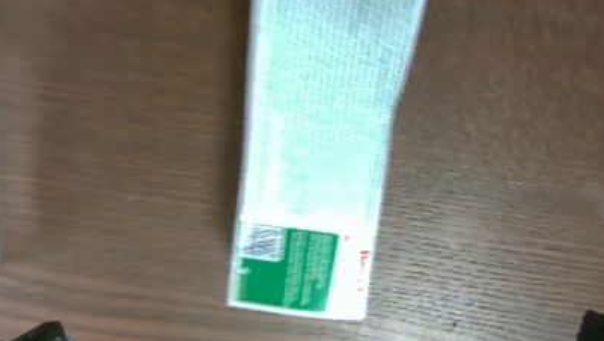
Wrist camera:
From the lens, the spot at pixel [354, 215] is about 164 mm away.
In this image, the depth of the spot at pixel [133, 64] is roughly 178 mm.
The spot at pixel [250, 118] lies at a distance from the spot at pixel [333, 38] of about 35 mm.
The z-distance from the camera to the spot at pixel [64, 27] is 173 mm.
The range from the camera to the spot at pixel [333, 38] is 146 mm.
